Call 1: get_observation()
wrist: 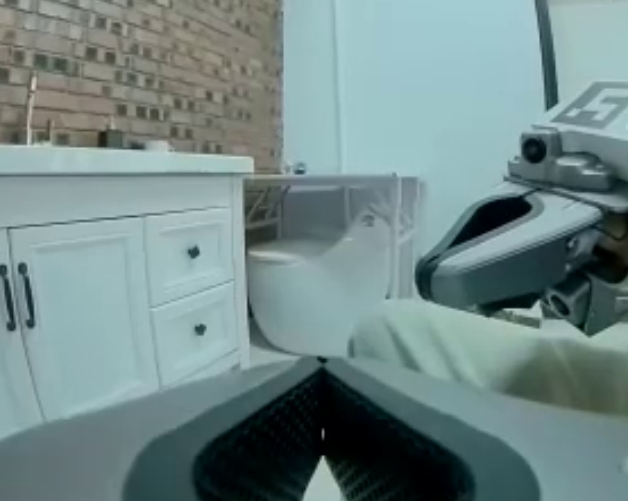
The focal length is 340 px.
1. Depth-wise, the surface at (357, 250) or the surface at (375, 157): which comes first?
the surface at (357, 250)
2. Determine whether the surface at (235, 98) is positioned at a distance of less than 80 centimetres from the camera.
no
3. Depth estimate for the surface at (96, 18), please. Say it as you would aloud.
ninety-three centimetres
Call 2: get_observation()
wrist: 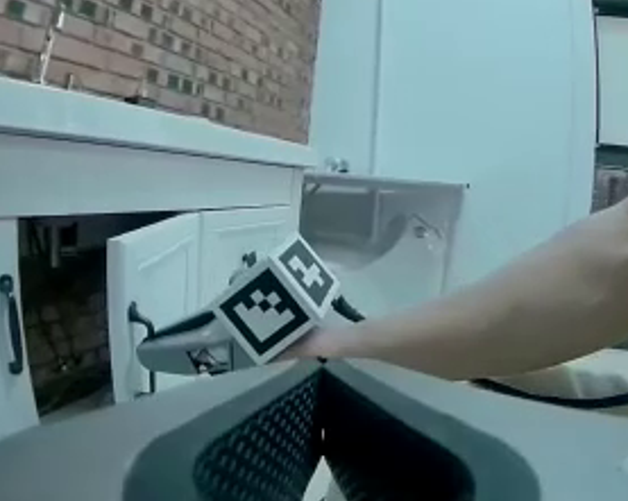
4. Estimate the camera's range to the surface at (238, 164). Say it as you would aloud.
sixty-five centimetres
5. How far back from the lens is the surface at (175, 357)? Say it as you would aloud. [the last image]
thirty-one centimetres
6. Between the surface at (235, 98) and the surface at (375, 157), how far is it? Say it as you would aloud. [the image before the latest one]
seventy-nine centimetres
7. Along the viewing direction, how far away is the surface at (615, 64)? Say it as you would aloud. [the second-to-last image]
one hundred sixteen centimetres
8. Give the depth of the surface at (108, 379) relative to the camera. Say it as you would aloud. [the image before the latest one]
seventy-two centimetres
